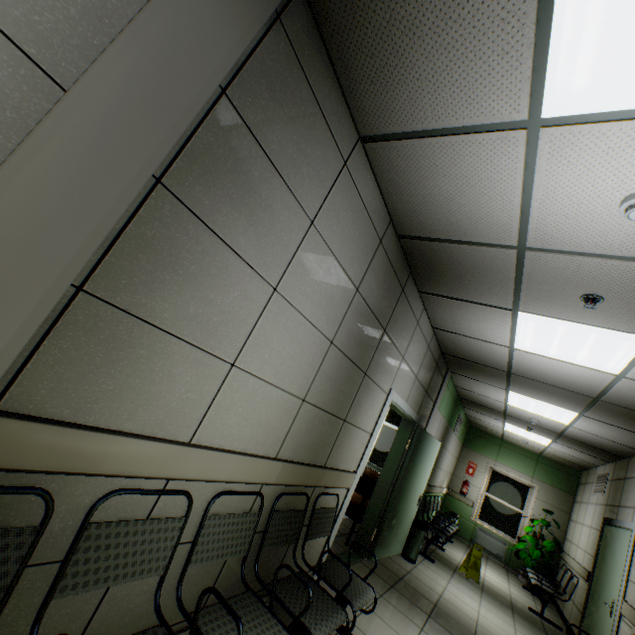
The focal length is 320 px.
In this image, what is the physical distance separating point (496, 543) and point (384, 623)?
798 centimetres

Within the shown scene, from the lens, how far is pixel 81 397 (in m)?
1.18

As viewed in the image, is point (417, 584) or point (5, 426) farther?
point (417, 584)

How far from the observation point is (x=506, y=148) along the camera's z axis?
1.72m

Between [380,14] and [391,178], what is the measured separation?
3.17ft

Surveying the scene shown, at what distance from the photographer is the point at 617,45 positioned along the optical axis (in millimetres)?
1186

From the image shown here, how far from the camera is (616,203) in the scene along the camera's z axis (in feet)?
5.64

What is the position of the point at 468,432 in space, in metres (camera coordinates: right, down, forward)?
(5.08, 3.85, 10.66)

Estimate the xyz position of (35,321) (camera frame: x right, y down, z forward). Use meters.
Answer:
(-0.88, 0.01, 1.00)

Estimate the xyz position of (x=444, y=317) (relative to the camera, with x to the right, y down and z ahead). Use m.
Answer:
(1.60, -0.01, 3.97)

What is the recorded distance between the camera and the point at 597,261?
212 centimetres

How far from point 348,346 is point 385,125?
1.63m

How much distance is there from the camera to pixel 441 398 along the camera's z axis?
5996mm

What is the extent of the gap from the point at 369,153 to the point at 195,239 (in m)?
1.43

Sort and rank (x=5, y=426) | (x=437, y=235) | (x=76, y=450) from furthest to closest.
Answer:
(x=437, y=235) → (x=76, y=450) → (x=5, y=426)

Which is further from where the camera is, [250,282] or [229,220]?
[250,282]

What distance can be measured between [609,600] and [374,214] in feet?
22.0

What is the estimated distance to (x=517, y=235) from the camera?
2.24 m

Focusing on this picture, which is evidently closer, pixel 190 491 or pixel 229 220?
pixel 229 220

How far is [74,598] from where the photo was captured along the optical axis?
1.35 m

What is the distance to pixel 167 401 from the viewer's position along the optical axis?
1.47 m

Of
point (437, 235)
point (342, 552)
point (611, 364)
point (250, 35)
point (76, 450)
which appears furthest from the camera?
point (342, 552)

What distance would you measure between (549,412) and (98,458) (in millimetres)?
6546
